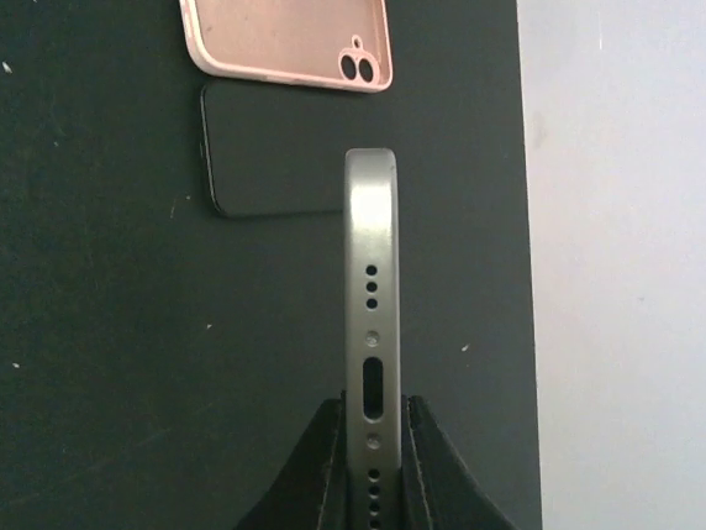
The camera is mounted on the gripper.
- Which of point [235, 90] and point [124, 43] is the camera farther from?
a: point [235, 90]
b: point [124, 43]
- a: point [235, 90]
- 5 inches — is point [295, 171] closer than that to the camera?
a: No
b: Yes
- a: No
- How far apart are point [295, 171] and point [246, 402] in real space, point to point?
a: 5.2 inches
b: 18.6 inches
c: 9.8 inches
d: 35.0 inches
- a: 5.2 inches
